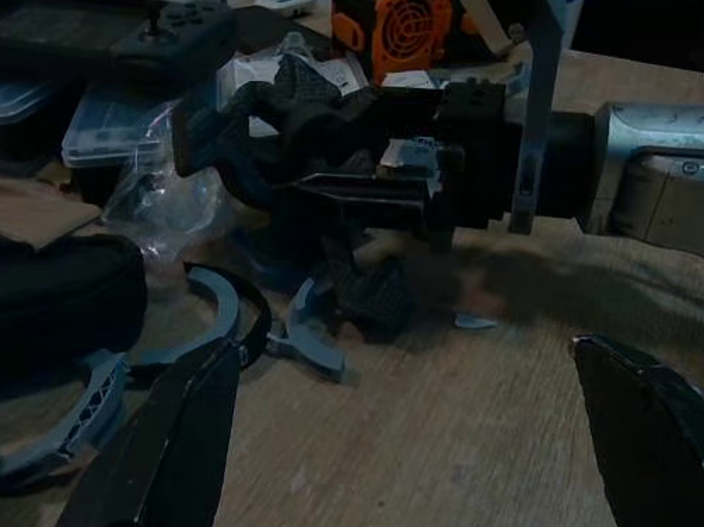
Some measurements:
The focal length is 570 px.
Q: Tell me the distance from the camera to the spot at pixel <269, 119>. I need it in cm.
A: The camera is 26.2 cm from the spot at pixel <269, 119>.
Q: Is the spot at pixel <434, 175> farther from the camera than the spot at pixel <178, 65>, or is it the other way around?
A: The spot at pixel <178, 65> is further away.
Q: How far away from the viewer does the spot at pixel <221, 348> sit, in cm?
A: Close to 9.5 cm.
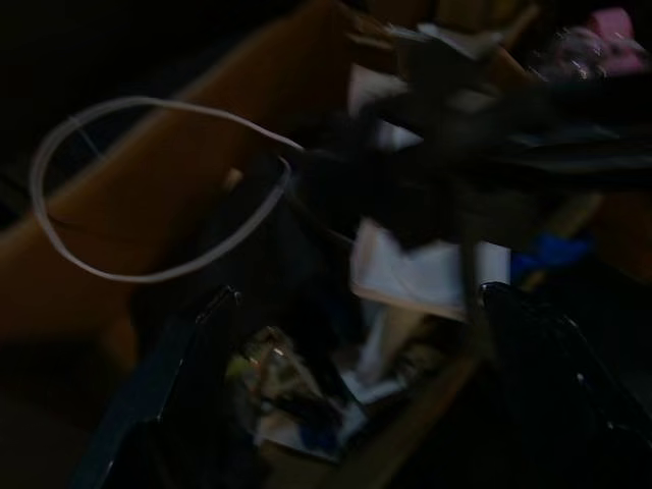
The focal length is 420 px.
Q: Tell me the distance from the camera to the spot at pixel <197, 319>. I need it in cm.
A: The camera is 8.3 cm from the spot at pixel <197, 319>.
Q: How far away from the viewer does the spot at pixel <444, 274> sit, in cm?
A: Close to 27.7 cm.
